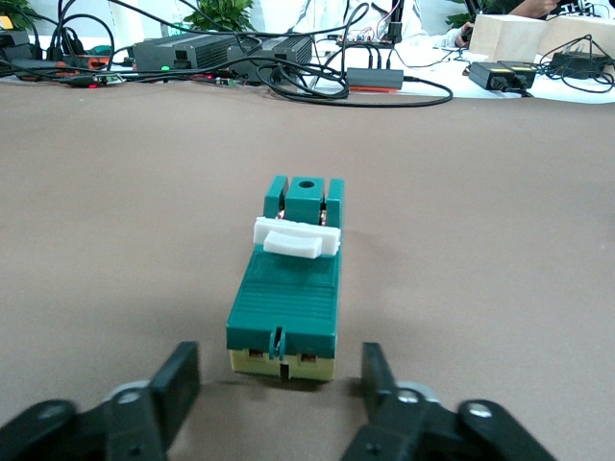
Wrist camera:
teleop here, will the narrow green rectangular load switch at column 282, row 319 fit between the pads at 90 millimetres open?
Yes
